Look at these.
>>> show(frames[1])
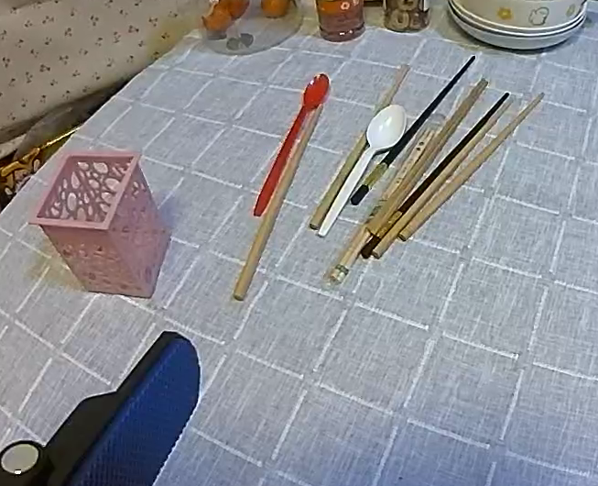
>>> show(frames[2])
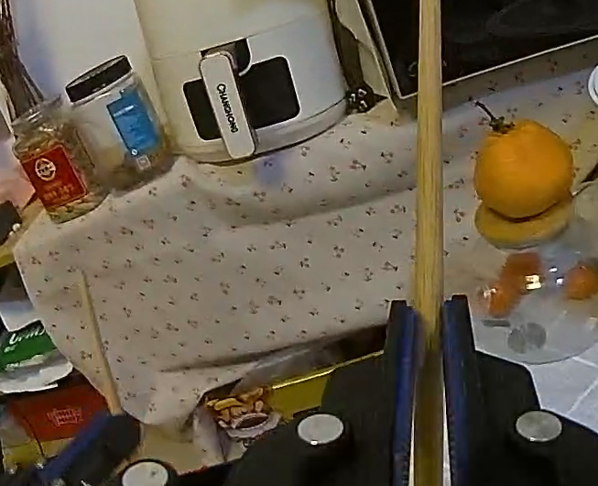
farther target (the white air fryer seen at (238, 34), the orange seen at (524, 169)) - the white air fryer
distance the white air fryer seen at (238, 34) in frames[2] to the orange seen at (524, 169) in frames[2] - 14.2 inches
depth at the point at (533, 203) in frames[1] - 18.1 inches
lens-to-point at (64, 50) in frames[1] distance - 31.7 inches
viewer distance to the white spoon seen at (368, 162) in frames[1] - 20.4 inches
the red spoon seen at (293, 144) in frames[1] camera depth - 21.7 inches
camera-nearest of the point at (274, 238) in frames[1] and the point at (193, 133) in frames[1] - the point at (274, 238) in frames[1]
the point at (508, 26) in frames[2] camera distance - 20.8 inches
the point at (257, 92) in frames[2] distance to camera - 24.6 inches
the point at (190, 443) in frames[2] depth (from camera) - 33.1 inches
